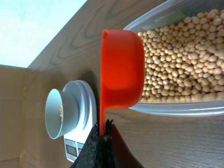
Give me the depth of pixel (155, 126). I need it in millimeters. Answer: 248 mm, roughly.
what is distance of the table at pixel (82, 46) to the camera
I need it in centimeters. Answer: Around 44.6 cm.
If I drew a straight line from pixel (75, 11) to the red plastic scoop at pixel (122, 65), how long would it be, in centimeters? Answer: About 47.5 cm apart.
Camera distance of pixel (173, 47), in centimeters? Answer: Somewhere near 18.6 cm.
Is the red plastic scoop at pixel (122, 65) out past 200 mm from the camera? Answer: nope
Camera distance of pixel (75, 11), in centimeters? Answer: Roughly 49.0 cm from the viewpoint.
